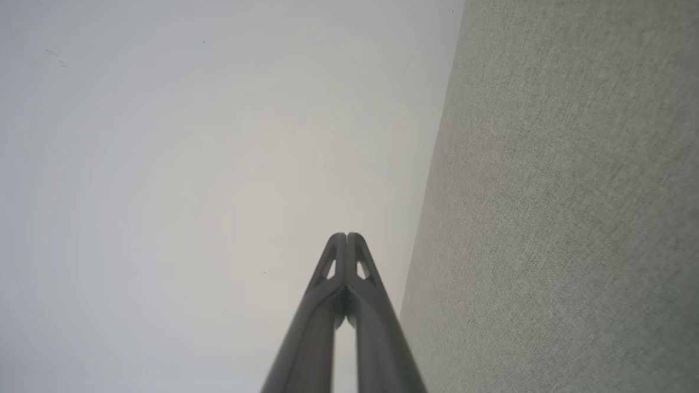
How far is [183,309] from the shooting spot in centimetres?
74.4

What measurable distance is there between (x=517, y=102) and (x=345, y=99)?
1.238 ft

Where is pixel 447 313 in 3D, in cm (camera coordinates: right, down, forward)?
(11.0, 13.2, 33.1)

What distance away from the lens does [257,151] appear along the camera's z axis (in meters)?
0.571

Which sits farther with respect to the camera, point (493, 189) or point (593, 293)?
point (493, 189)

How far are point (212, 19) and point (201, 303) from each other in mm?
654

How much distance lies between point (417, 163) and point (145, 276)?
0.674 meters

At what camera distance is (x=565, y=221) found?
0.161m

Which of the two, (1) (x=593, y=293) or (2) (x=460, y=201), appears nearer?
(1) (x=593, y=293)

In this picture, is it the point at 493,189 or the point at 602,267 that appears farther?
the point at 493,189

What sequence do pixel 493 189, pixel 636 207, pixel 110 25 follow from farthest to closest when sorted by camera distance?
pixel 110 25
pixel 493 189
pixel 636 207

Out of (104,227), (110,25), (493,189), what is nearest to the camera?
(493,189)

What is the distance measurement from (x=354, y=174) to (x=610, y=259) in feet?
1.595

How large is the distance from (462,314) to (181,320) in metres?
0.765

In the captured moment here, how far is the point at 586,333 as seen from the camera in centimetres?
14.9

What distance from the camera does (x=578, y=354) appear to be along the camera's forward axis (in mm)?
154

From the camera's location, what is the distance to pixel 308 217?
2.086ft

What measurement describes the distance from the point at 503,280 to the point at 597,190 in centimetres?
10.3

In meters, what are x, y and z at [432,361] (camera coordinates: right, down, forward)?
(0.112, 0.224, 0.396)

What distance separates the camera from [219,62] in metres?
0.487

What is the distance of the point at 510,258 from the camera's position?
0.209m

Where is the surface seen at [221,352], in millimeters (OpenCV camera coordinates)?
(-371, 454, 833)

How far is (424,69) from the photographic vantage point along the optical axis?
0.517 metres
